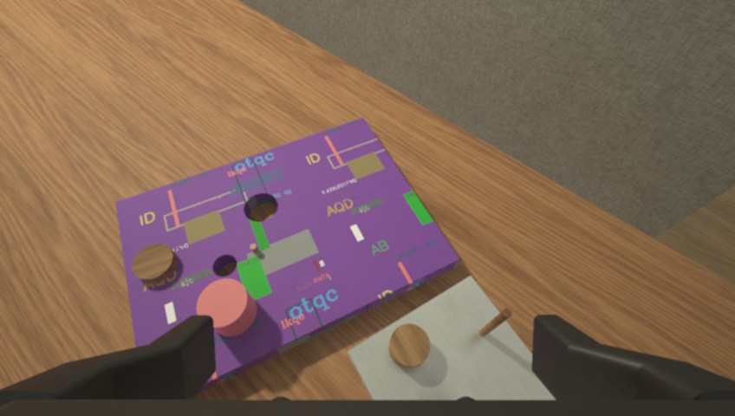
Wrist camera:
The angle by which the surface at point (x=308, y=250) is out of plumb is 90 deg.
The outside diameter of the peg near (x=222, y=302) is 3 centimeters.
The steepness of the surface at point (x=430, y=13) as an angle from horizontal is 90 deg.
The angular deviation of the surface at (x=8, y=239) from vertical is 90 deg.
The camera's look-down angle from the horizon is 58 deg.
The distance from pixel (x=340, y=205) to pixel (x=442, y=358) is 13 centimeters.
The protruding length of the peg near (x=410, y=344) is 1 centimeter.
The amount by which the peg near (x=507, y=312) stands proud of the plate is 4 centimeters.
